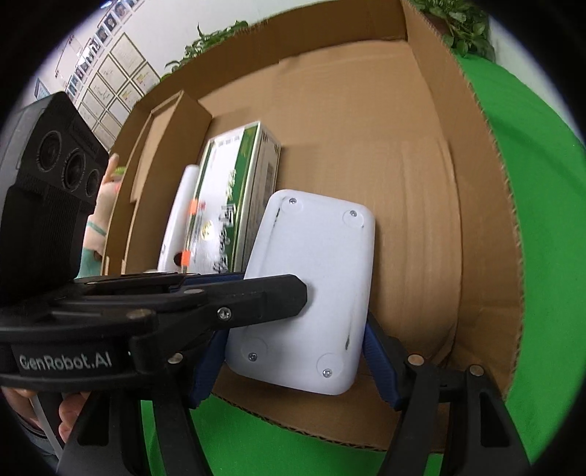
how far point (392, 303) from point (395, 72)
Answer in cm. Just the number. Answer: 24.2
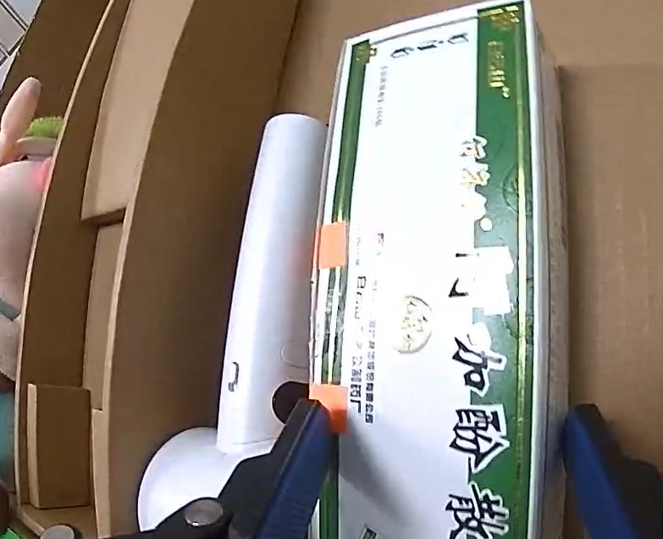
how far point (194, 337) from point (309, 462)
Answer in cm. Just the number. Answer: 8.5
